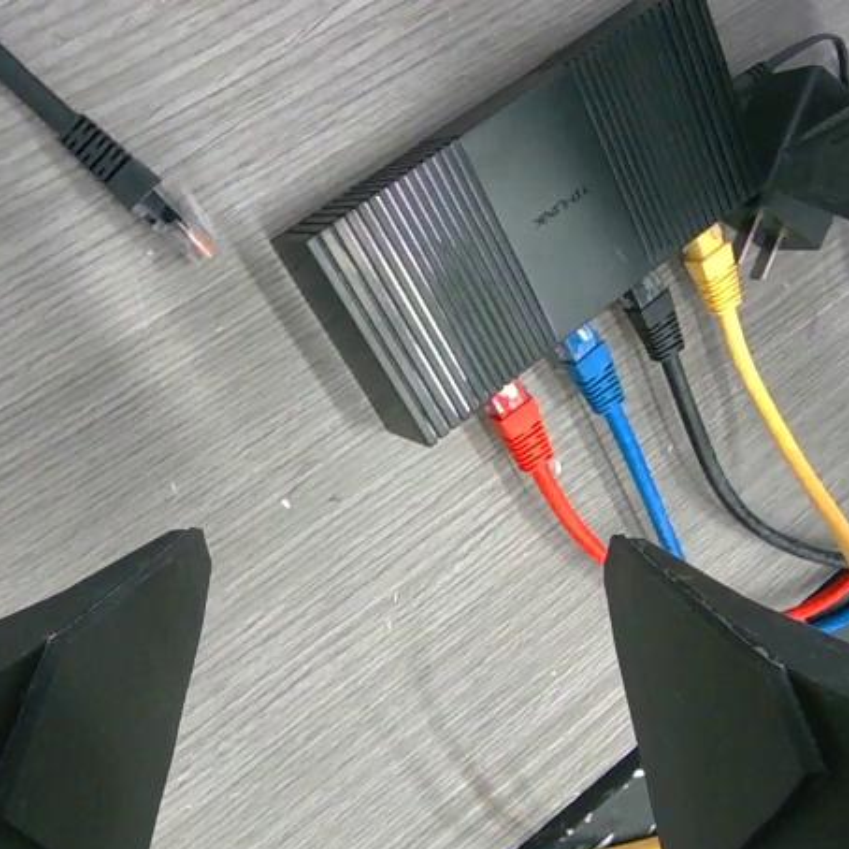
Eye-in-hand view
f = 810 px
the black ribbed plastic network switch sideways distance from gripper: Right 2.2 cm.
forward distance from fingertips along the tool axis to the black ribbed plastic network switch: 9.9 cm.
